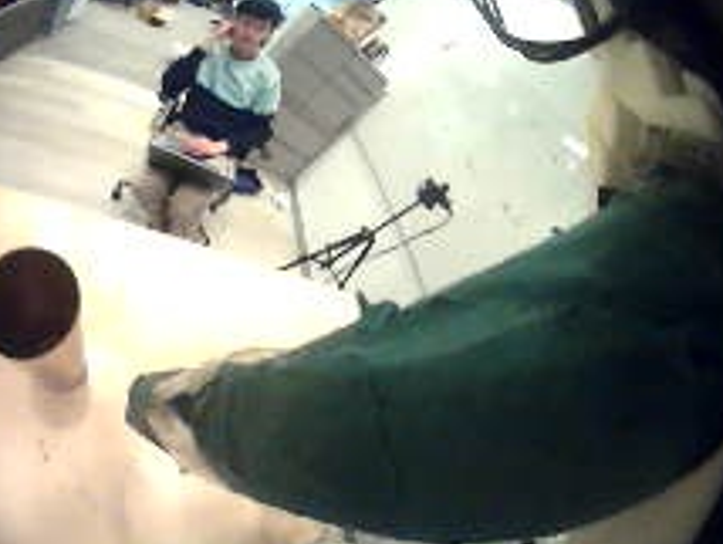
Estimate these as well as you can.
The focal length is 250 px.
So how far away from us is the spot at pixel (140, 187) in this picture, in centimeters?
The depth is 66.3 cm.

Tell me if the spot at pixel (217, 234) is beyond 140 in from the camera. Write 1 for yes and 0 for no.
0

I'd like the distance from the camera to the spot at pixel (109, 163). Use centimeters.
99.6 cm, roughly.

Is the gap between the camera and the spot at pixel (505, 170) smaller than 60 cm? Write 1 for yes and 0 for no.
0

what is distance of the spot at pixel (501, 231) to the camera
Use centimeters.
It's 123.9 cm away.

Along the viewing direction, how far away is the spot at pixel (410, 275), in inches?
That's 59.4 in.

